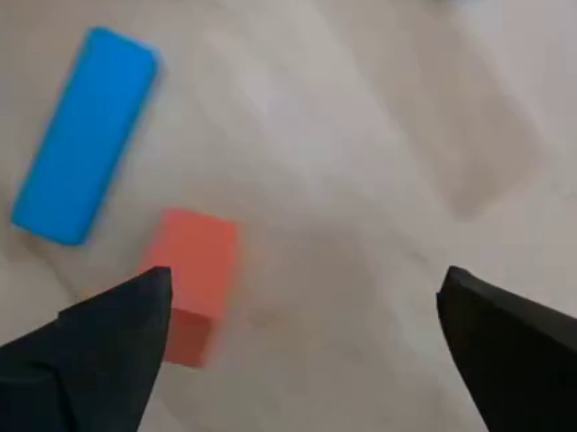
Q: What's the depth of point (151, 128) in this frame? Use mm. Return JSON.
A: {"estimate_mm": 163}
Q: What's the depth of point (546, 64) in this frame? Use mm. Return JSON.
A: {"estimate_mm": 185}
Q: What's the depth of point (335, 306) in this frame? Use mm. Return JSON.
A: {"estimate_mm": 177}
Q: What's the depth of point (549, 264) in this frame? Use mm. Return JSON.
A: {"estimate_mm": 190}
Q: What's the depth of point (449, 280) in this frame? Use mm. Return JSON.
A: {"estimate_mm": 104}
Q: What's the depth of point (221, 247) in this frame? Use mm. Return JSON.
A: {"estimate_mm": 154}
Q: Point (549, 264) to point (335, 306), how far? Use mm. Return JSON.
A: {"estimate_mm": 95}
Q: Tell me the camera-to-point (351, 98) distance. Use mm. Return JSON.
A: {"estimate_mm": 174}
